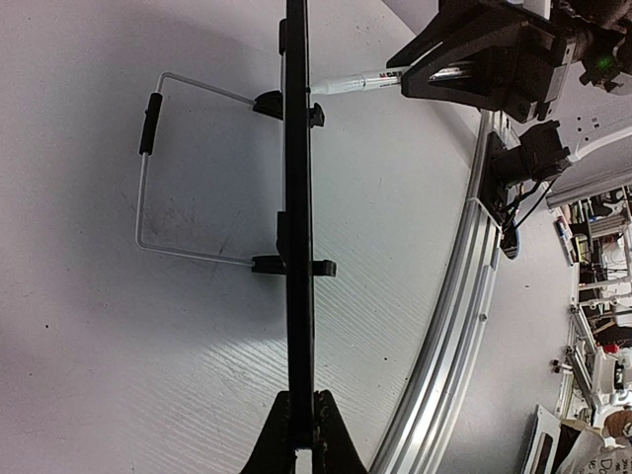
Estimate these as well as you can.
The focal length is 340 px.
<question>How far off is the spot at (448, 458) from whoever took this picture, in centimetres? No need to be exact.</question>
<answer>34 centimetres</answer>
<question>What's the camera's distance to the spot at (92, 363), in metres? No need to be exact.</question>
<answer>0.19 metres</answer>
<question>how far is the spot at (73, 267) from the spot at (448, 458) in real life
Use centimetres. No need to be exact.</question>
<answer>46 centimetres</answer>
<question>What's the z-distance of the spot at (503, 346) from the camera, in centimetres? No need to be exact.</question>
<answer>45 centimetres</answer>
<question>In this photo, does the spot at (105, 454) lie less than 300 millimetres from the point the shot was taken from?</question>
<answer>Yes</answer>
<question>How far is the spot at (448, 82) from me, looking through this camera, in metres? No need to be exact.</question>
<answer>0.18 metres</answer>
